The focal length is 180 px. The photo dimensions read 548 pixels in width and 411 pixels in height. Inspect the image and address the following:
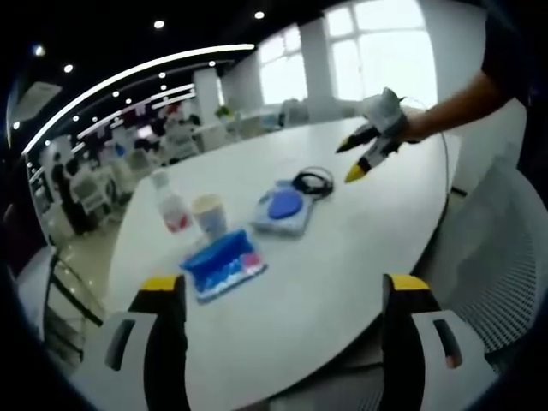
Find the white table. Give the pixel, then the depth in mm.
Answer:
(360, 248), 289 mm

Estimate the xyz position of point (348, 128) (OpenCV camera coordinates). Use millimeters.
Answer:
(491, -533, 1193)

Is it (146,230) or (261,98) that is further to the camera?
(261,98)

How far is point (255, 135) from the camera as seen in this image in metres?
2.93

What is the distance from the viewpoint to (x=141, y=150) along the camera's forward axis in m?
1.68

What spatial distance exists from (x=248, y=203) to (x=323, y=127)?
3.598 ft

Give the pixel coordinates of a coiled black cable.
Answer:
(312, 181)

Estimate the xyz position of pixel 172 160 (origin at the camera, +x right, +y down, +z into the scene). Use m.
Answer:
(-1.665, -0.628, 2.364)

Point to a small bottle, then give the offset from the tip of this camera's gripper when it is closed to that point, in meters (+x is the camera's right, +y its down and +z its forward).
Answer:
[171,205], offset (-0.187, -0.043, 0.149)

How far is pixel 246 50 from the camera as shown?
146.23 inches

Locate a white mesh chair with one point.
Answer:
(505, 248)

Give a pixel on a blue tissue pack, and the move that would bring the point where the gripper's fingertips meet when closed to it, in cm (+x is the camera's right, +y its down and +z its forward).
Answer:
(223,263), offset (-9.3, 5.0, 15.0)

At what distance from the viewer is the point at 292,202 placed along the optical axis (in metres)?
0.42

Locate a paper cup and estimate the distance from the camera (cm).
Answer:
(209, 214), 31.4 cm

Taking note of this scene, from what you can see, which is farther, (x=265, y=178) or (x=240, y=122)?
(x=240, y=122)

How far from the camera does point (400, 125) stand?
25.0 centimetres

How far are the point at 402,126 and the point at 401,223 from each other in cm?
19.6

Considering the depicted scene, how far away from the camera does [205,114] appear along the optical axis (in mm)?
4694

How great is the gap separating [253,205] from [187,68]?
5.50 metres

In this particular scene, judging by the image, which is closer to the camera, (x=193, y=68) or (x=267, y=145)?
(x=267, y=145)

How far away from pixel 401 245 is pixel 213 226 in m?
0.35

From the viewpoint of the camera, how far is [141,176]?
6.288 feet

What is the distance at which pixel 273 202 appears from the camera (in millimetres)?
434
